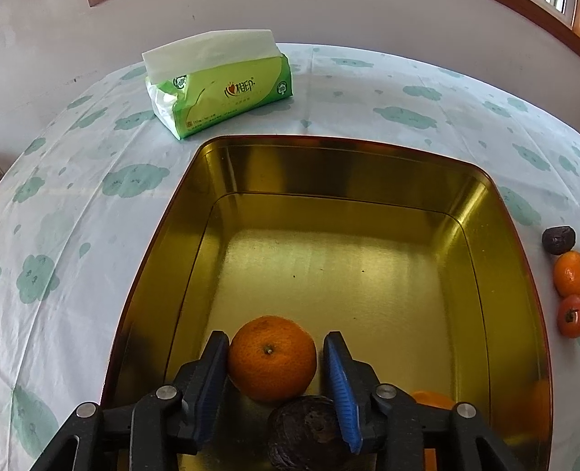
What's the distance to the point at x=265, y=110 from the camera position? ~0.271 m
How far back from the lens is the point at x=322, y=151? ~0.155 m
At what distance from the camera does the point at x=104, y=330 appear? ~0.133 m
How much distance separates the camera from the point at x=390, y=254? ~0.162 m
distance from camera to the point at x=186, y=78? ~0.213 m
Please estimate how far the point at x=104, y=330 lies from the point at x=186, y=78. ~0.216 m
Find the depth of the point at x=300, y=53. ~0.399 m
